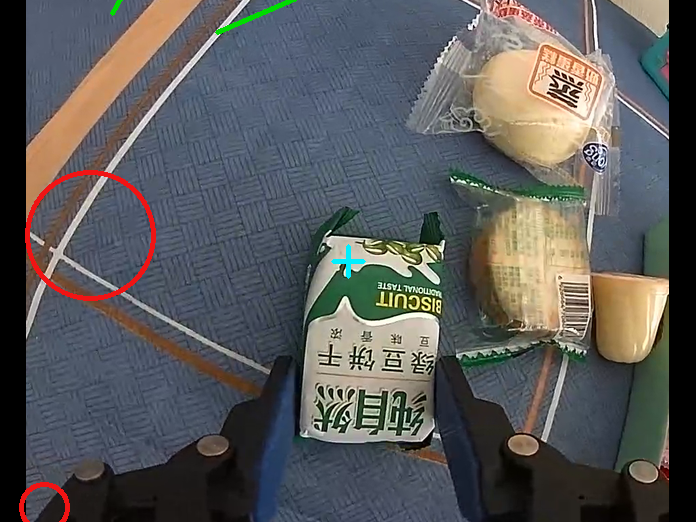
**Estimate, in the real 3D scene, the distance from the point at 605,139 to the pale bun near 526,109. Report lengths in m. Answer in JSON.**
{"estimate_m": 0.043}

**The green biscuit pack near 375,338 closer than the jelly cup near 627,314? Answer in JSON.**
{"estimate": true}

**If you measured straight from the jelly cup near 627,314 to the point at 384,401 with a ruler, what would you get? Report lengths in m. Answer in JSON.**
{"estimate_m": 0.110}

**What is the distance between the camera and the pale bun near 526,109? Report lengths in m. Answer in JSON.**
{"estimate_m": 0.148}

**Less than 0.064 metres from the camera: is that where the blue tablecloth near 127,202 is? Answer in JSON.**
{"estimate": false}

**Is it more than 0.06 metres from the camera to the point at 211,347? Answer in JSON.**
{"estimate": true}

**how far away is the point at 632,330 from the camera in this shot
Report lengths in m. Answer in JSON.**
{"estimate_m": 0.142}

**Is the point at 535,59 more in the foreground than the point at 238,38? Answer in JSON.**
{"estimate": true}

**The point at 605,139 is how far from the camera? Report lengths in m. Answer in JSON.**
{"estimate_m": 0.152}

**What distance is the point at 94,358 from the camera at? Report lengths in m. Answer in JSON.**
{"estimate_m": 0.115}

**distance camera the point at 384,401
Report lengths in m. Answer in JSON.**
{"estimate_m": 0.111}

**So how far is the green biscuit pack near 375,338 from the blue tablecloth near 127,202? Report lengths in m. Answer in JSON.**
{"estimate_m": 0.098}

